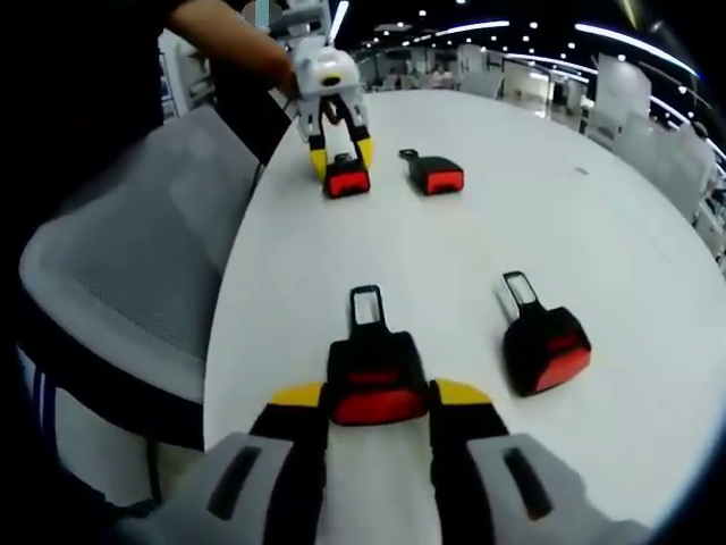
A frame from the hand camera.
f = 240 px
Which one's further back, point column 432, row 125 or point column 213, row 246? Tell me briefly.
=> Farther: point column 432, row 125
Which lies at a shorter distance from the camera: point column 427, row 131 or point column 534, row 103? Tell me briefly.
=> Point column 427, row 131 sits closer.
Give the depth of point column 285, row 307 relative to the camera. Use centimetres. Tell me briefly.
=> Approximately 17.2 centimetres.
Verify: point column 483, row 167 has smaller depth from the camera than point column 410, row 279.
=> No.
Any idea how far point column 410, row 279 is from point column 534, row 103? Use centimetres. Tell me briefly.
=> Roughly 627.8 centimetres.
